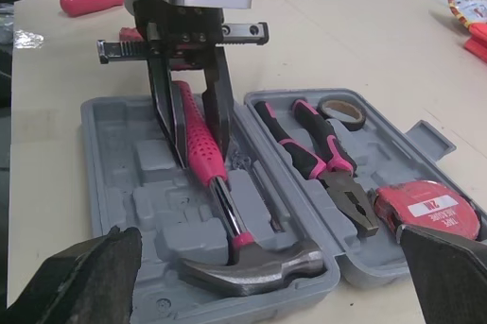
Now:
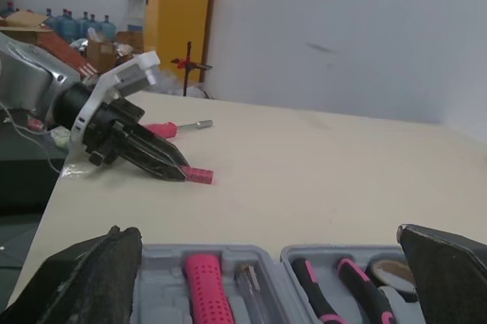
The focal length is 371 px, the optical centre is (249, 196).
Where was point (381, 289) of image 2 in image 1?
[328, 120]
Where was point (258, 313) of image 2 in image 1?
[229, 141]
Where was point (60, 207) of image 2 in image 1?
[31, 74]
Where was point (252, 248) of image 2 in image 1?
hidden
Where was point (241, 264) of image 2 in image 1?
hidden
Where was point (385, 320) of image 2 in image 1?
[329, 140]
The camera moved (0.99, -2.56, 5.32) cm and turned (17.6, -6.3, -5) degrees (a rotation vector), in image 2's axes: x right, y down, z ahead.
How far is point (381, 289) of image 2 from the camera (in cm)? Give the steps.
Same point in image 1: (328, 120)
Lens distortion: small
Without the rotation = (328, 120) rotated by (-17.6, 6.3, 5) degrees = (372, 244)
Parallax in y = 244 - 289 = -45 px
Pixels from centre = 244 - 196 = 48 px
Depth = (focal length * move down - pixels from centre * move ahead) / parallax = (371 * (-2.56) - 48 * 5.32) / (-45) = (-949.76 - 255.36) / (-45) = -1205.12 / (-45) = 26.8 cm
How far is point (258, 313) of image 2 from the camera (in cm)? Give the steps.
Same point in image 1: (229, 141)
Lens distortion: small
Without the rotation = (229, 141) rotated by (-17.6, 6.3, 5) degrees = (270, 256)
Parallax in y = 256 - 313 = -57 px
Pixels from centre = 256 - 196 = 60 px
Depth = (focal length * move down - pixels from centre * move ahead) / parallax = (371 * (-2.56) - 60 * 5.32) / (-57) = (-949.76 - 319.2) / (-57) = -1268.96 / (-57) = 22.3 cm
